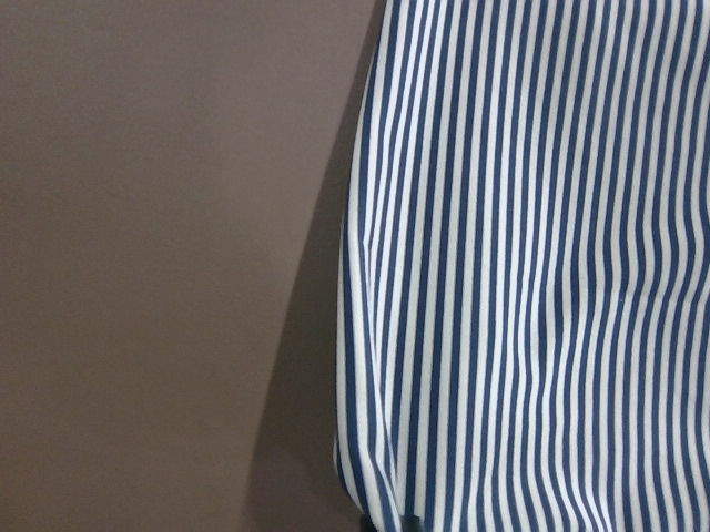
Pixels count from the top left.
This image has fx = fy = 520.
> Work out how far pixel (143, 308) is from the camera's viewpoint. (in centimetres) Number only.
19.8
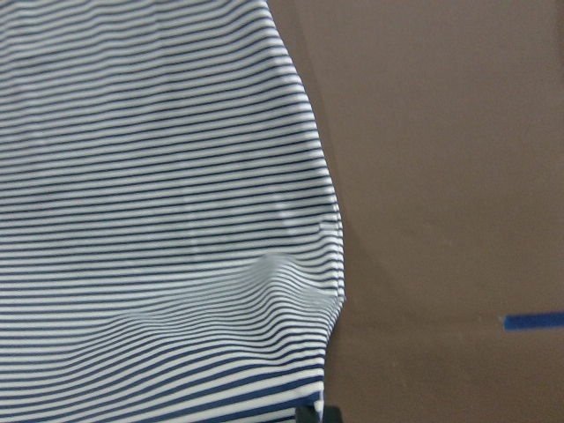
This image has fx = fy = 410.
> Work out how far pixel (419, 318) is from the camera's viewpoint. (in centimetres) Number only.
27.8
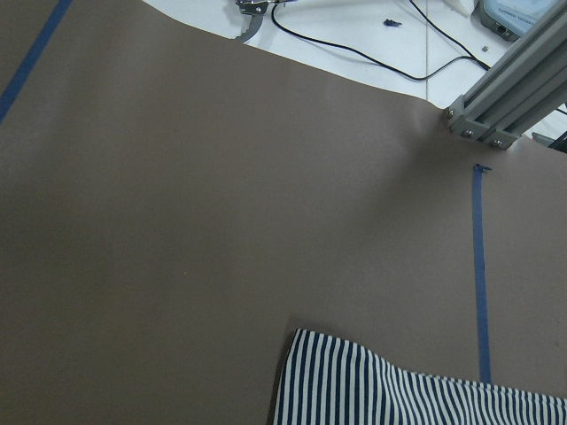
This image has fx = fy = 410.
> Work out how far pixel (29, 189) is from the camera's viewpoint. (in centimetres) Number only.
28.5
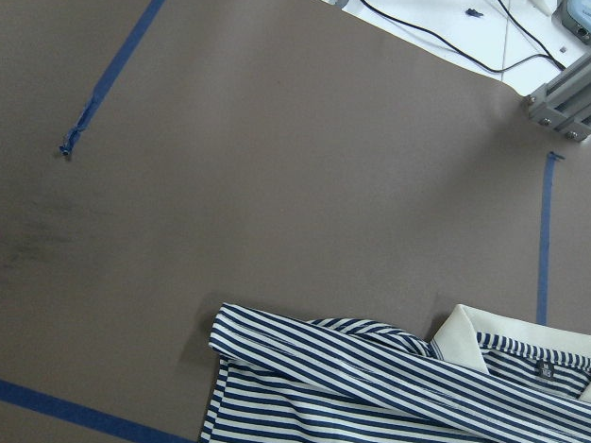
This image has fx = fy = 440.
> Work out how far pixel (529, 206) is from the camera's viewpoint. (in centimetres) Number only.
41.3
